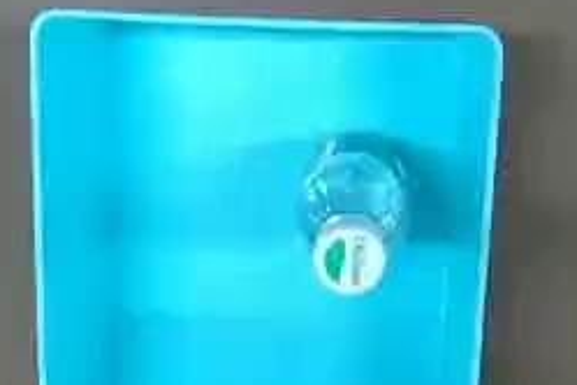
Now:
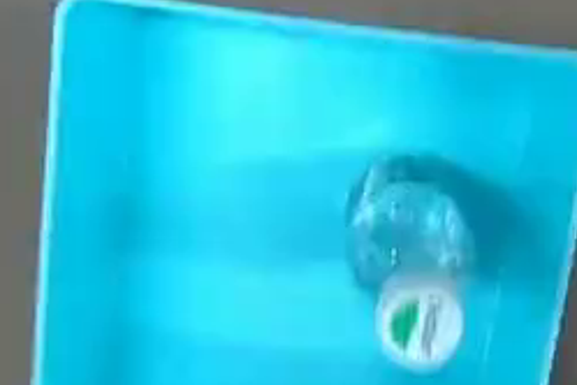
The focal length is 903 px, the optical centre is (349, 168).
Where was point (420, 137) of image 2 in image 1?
[357, 118]
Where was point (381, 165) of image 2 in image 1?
[326, 144]
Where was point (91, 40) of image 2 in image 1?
[65, 53]
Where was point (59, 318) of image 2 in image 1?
[55, 298]
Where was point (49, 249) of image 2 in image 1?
[41, 236]
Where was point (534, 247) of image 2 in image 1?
[464, 203]
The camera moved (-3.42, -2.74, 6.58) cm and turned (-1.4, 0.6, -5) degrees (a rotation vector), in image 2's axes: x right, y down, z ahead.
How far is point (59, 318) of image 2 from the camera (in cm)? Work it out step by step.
Same point in image 1: (55, 298)
Lens distortion: small
Corrected for the turn = (55, 298) rotated by (1.4, -0.6, 5) degrees = (36, 249)
Shift in y = 249 - 318 = -69 px
Pixels from centre = 249 - 168 = 81 px
Depth = (focal length × move down - pixels from centre × move ahead) / shift = (903 × (-2.74) - 81 × 6.58) / (-69) = (-2474.22 - 532.98) / (-69) = -3007.2 / (-69) = 43.6 cm
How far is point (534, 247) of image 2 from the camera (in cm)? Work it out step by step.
Same point in image 1: (464, 203)
Lens distortion: small
Corrected for the turn = (464, 203) rotated by (1.4, -0.6, 5) degrees = (452, 190)
Shift in x = 452 - 534 = -82 px
Pixels from centre = 452 - 349 = 103 px
Depth = (focal length × move right - pixels from centre × move ahead) / shift = (903 × (-3.42) - 103 × 6.58) / (-82) = (-3088.26 - 677.74) / (-82) = -3766 / (-82) = 45.9 cm
